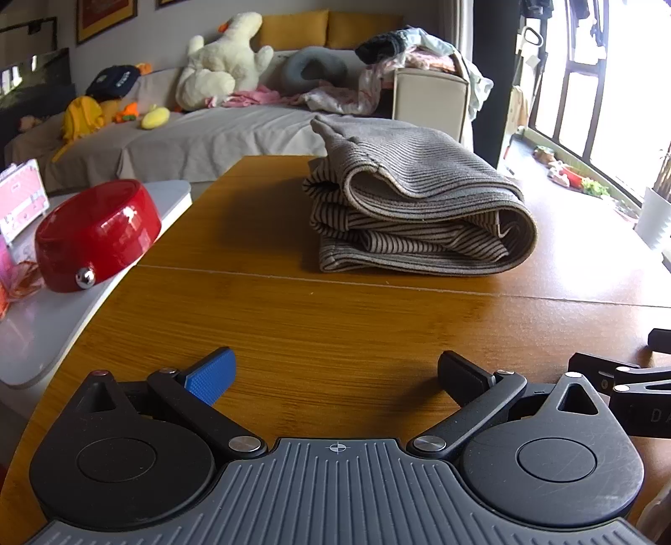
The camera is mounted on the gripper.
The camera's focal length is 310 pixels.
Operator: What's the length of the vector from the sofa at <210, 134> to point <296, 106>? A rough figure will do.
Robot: Between the sofa at <210, 134> and point <296, 106>, the distance is 37 centimetres.
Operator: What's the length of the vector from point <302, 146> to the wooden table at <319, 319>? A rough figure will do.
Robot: Between point <302, 146> and the wooden table at <319, 319>, the distance is 91 centimetres.
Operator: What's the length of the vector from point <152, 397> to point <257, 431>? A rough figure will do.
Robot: Between point <152, 397> and point <257, 431>, the distance is 6 centimetres.
